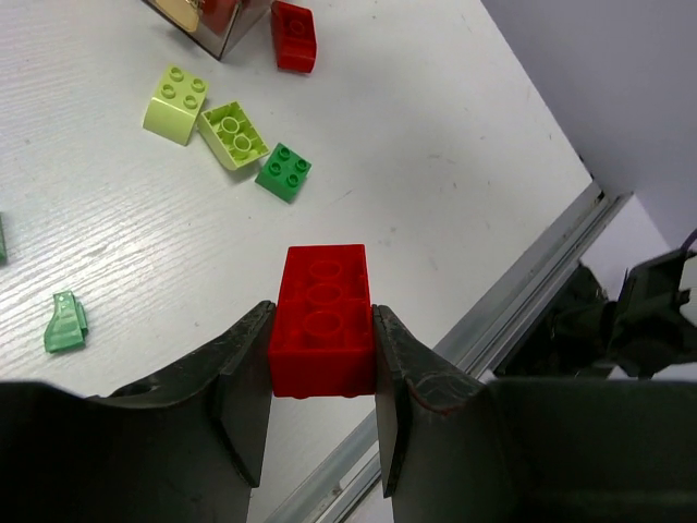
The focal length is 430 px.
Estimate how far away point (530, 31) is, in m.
0.572
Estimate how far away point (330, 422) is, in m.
0.322
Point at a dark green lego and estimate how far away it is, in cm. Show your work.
Location: (284, 173)
Endpoints: (272, 192), (296, 154)
Size in the image = sqrt((296 - 272)**2 + (192 - 154)**2) = 45 px
Real size ~ 3.5 cm
Distance from the camera = focal length * real size / size in the image = 430 * 3.5 / 45 = 33.4 cm
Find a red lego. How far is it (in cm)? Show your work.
Location: (291, 21)
Endpoints: (273, 37), (315, 37)
Size in the image = 315 - 273 = 42 px
Real size ~ 3.7 cm
Distance from the camera = focal length * real size / size in the image = 430 * 3.7 / 42 = 37.9 cm
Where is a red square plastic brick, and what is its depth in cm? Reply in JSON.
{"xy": [322, 345], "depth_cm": 12.9}
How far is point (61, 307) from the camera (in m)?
0.247
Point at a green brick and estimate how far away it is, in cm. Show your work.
Location: (175, 106)
Endpoints: (162, 135), (190, 73)
Size in the image = sqrt((190 - 162)**2 + (135 - 73)**2) = 68 px
Real size ~ 5.0 cm
Distance from the camera = focal length * real size / size in the image = 430 * 5.0 / 68 = 31.6 cm
